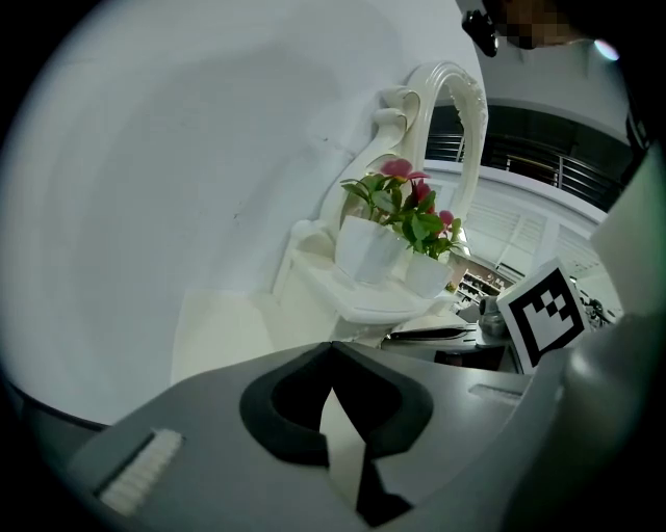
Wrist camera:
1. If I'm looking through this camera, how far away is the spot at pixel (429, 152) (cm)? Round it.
236 cm
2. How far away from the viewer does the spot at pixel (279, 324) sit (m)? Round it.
0.19 m
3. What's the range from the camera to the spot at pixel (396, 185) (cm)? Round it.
15 cm
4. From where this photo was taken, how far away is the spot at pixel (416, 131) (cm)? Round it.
20 cm
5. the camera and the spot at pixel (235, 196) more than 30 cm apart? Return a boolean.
false
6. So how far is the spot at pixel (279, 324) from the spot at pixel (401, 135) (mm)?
336 mm
